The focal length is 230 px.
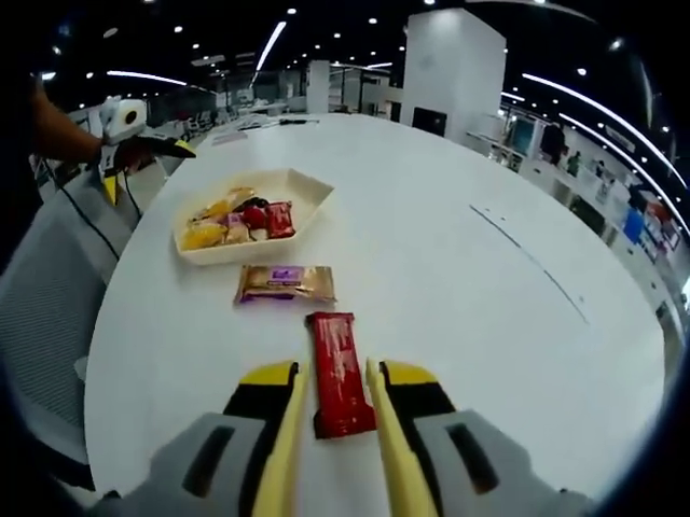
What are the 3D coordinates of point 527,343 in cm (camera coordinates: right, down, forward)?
(17.8, 7.5, 15.2)

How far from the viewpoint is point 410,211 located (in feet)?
1.029

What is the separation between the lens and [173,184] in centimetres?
40.8

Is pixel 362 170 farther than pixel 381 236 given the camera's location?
Yes

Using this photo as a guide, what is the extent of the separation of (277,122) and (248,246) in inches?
44.57

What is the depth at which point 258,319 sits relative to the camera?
6.75 inches

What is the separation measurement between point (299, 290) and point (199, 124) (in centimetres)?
714.6

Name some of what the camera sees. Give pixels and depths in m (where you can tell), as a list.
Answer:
- flat red shiny snack bar (339, 373): 0.130 m
- grey mesh chair (54, 291)
- pale six-sided tray (307, 195): 0.309 m
- big round white counter (485, 302): 0.192 m

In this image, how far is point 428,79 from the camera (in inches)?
80.27

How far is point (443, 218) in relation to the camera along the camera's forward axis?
1.011 feet

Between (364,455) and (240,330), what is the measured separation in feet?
0.421

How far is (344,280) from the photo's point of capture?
0.208 meters

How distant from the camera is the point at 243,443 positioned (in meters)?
0.045

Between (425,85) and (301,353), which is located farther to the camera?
(425,85)

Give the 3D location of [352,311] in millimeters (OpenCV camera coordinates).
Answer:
(9, 38, 182)

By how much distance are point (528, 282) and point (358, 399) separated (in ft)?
0.822

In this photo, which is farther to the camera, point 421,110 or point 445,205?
point 421,110

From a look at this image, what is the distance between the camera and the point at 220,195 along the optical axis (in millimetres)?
308
